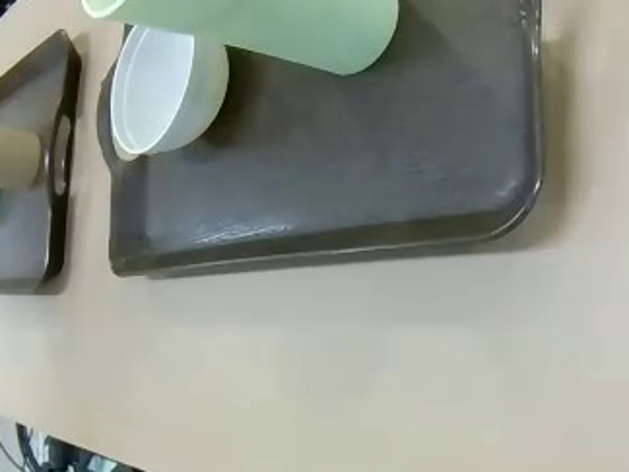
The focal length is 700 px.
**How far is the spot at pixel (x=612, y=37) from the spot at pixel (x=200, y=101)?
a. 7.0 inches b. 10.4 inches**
b. 10.4 inches

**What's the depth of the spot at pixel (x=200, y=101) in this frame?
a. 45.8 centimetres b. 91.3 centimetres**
a. 45.8 centimetres

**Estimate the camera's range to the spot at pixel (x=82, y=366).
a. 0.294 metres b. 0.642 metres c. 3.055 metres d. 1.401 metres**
b. 0.642 metres

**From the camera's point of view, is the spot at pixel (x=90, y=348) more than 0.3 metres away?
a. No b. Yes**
b. Yes

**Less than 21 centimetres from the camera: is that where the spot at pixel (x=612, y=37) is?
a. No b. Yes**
a. No

